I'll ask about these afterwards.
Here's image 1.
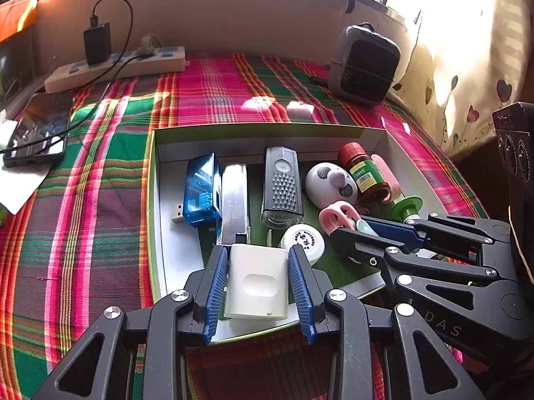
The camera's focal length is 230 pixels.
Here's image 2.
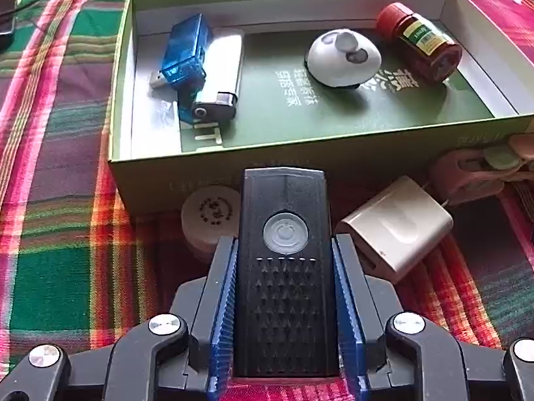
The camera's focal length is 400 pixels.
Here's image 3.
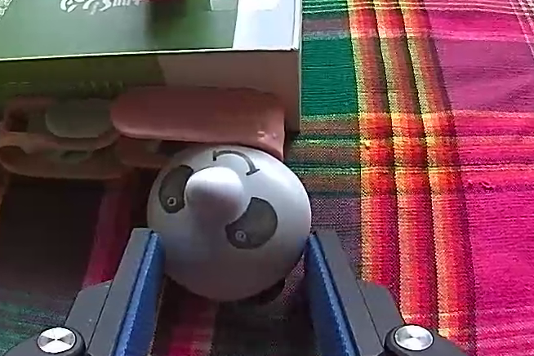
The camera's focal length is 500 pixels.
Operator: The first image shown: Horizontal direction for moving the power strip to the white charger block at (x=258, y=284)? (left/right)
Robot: Right.
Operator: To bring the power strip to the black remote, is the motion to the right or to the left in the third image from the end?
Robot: Right.
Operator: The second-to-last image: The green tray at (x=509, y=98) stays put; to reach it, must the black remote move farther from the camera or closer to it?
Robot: Farther.
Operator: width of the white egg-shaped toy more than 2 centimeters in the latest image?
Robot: Yep.
